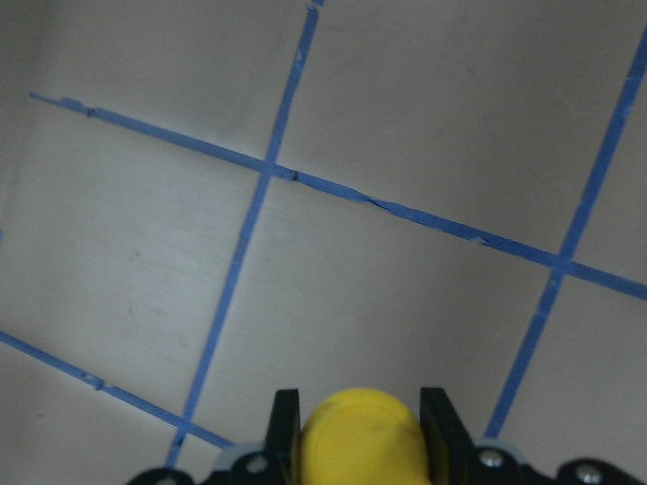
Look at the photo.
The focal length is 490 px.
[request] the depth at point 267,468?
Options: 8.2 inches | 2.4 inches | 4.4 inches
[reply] 4.4 inches
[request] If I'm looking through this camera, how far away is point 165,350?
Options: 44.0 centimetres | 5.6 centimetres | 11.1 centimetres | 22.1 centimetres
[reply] 44.0 centimetres
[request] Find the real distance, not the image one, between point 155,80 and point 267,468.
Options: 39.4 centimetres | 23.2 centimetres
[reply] 39.4 centimetres
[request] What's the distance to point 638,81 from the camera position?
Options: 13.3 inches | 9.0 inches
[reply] 13.3 inches
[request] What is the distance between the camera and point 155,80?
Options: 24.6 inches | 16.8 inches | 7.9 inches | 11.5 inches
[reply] 16.8 inches
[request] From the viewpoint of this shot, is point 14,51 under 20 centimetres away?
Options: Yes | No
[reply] No
